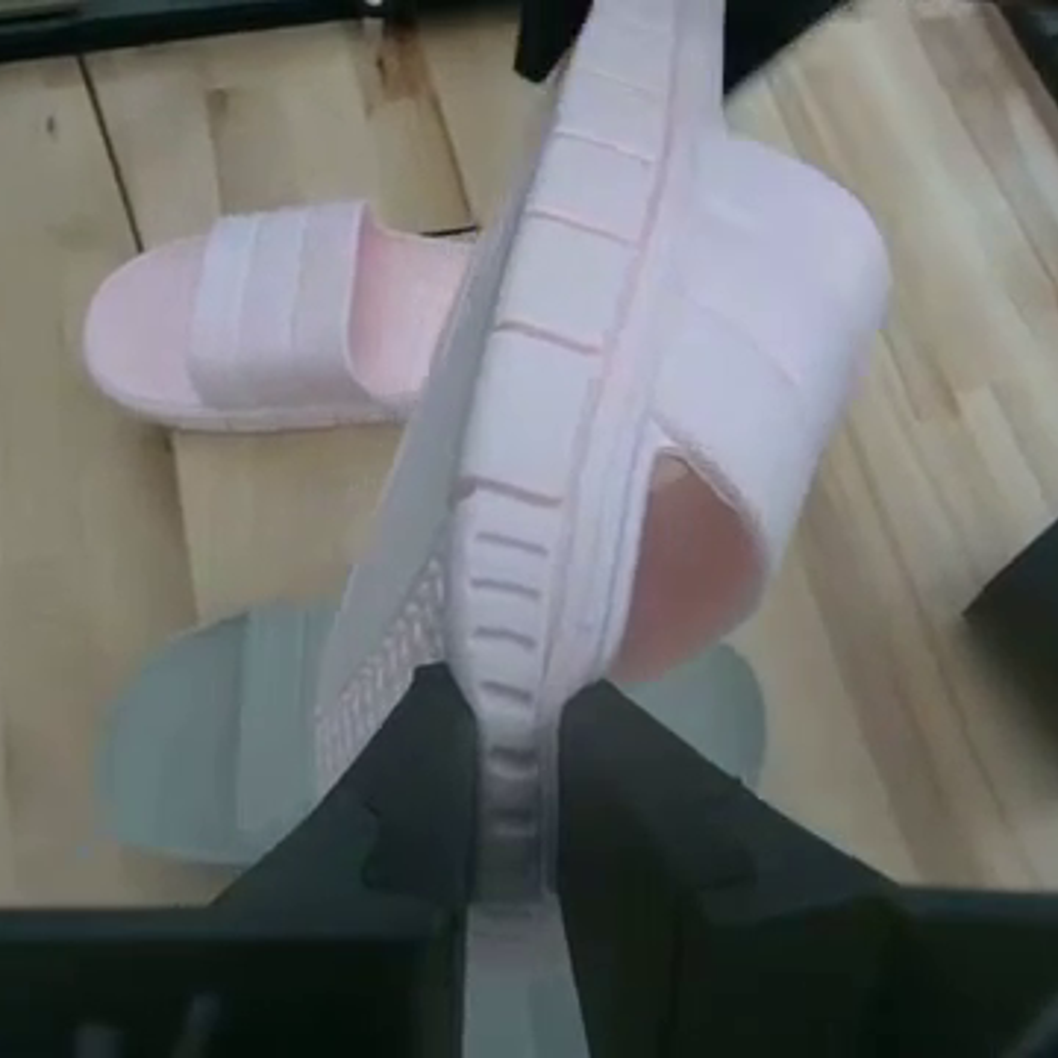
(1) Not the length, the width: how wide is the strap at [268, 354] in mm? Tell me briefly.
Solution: Side to side, the width of the strap at [268, 354] is about 68mm.
